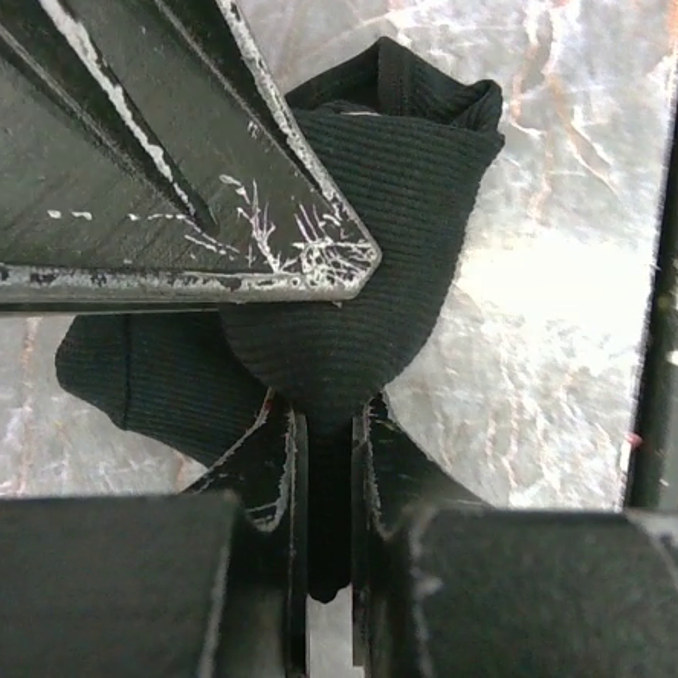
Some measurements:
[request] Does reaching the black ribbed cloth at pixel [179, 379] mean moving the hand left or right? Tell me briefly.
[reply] Confirmed: left.
